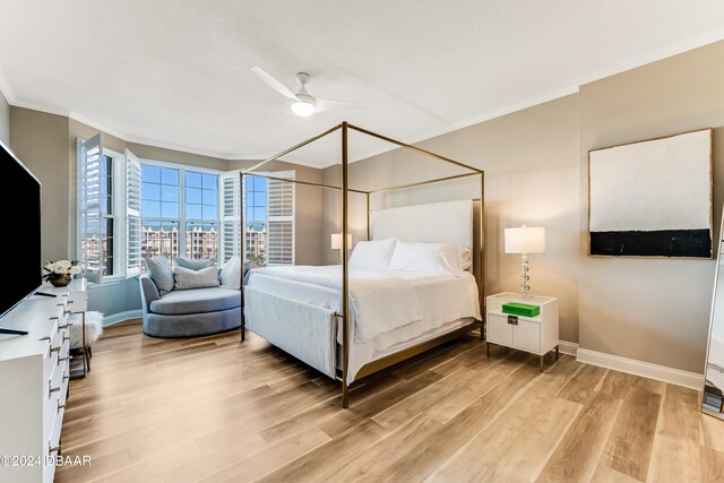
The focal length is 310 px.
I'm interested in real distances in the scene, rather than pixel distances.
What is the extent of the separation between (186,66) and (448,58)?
2264mm

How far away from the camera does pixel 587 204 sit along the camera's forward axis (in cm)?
298

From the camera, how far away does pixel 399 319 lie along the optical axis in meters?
2.54

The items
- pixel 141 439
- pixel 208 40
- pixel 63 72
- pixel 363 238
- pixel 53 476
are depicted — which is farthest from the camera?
pixel 363 238

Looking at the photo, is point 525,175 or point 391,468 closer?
point 391,468

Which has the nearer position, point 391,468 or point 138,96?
point 391,468

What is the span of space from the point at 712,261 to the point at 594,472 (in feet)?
6.52

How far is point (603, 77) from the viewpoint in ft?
9.37

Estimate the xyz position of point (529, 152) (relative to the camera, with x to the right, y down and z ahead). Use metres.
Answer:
(1.86, -0.99, 3.45)

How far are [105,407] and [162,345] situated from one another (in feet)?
4.53

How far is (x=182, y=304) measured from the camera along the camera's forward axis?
3789 mm

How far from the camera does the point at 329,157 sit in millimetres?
5762

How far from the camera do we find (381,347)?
8.07ft

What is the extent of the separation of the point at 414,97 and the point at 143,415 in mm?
3631

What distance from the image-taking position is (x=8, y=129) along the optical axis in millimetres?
3334

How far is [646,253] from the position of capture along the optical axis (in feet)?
8.66

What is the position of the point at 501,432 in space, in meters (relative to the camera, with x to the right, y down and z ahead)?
(0.86, 1.18, 1.92)

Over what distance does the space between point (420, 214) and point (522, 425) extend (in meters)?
2.83

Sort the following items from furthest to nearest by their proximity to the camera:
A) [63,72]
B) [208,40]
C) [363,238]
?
[363,238], [63,72], [208,40]

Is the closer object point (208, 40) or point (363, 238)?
point (208, 40)

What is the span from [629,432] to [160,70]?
447 cm

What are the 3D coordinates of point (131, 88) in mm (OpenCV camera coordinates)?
(-2316, -1536, 3123)

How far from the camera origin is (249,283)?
3.68m
